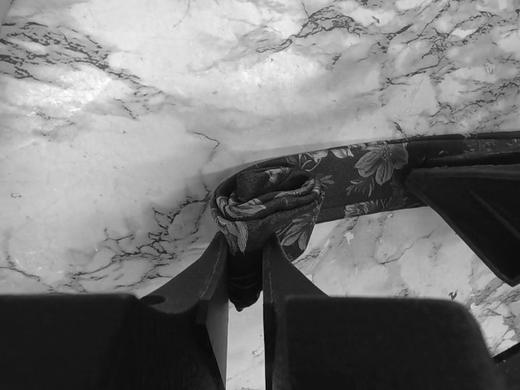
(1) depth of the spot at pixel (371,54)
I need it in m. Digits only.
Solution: 0.188
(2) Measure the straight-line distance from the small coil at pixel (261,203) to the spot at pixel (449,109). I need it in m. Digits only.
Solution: 0.169
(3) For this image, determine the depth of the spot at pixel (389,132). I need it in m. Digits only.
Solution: 0.206
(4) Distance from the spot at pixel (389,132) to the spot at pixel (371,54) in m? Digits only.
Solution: 0.050
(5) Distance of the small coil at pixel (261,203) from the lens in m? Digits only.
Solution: 0.137
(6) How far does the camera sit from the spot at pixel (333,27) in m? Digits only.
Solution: 0.176
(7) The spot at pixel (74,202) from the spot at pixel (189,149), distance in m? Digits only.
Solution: 0.059
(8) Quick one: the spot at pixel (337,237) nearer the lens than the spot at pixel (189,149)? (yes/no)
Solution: No
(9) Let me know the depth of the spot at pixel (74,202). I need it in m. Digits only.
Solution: 0.146
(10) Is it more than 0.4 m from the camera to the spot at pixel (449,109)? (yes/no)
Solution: No
